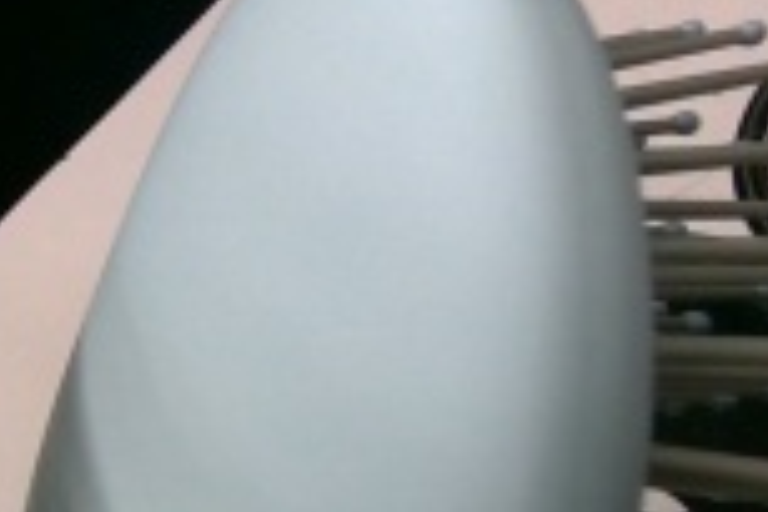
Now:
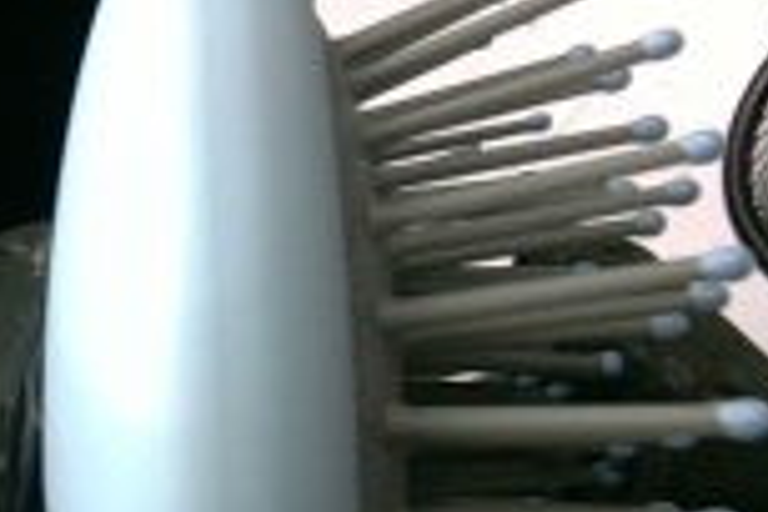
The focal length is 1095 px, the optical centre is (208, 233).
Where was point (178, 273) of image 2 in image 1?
[462, 63]
